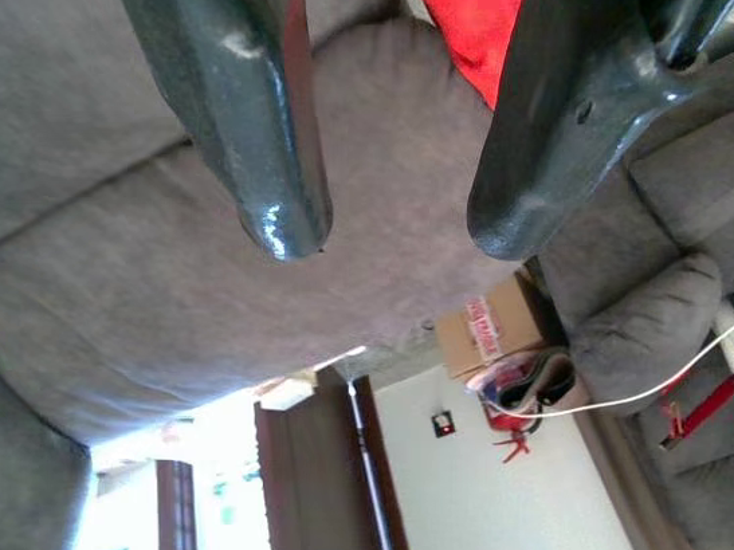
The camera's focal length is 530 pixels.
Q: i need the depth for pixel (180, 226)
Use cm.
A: 44.6
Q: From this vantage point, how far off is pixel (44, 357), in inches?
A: 21.2
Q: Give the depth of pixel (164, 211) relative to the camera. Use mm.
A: 448
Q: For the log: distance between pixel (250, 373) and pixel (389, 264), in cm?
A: 21.5
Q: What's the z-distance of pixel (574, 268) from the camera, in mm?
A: 967
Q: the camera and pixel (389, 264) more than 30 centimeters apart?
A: yes
